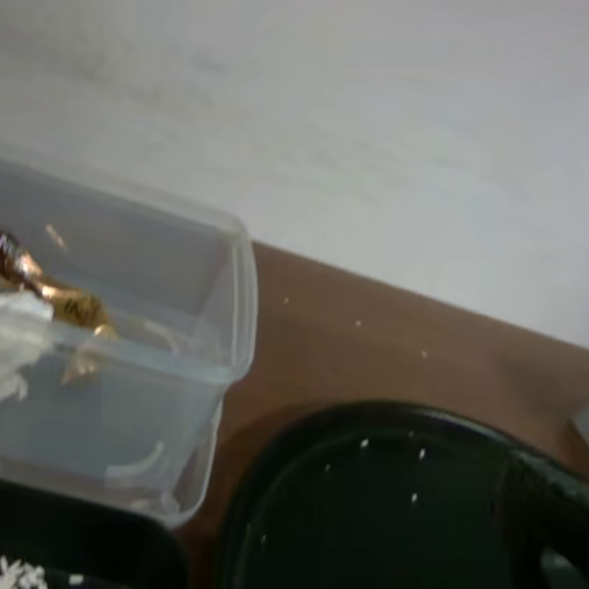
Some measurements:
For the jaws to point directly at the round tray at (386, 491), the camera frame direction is down.
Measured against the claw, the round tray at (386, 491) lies right.
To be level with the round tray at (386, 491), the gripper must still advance 7.4 inches.
